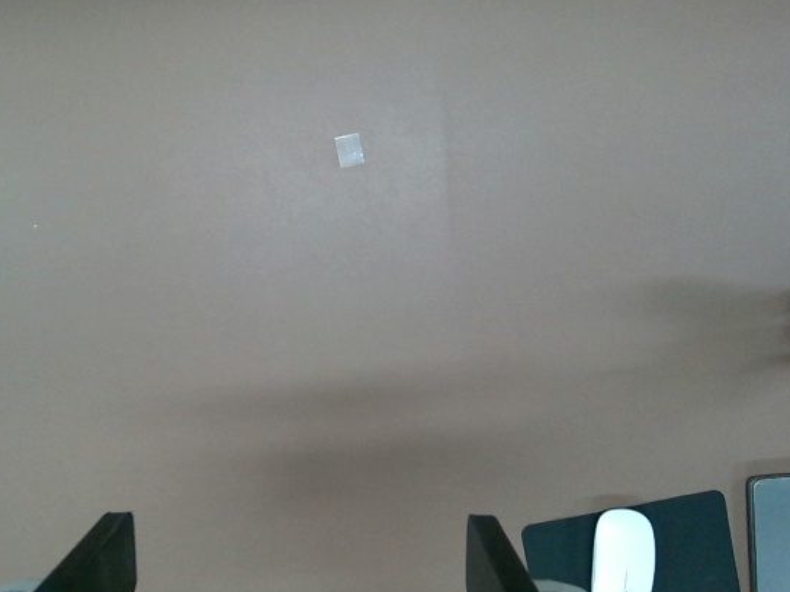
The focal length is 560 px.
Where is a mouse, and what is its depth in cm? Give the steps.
Position in the image: (625, 537)
Opposite edges: (592, 560), (655, 563)
Size in pixels = √((655 − 592)² + (563 − 560)²) = 63 px
Actual size ≈ 6.0 cm
Depth = focal length × actual size ÷ size in pixels = 560 × 6.0 ÷ 63 = 53.3 cm
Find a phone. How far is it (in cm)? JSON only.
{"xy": [770, 494], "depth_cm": 55.0}
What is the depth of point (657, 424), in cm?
55.9
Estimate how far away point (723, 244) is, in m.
0.533
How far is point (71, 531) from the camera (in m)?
0.601
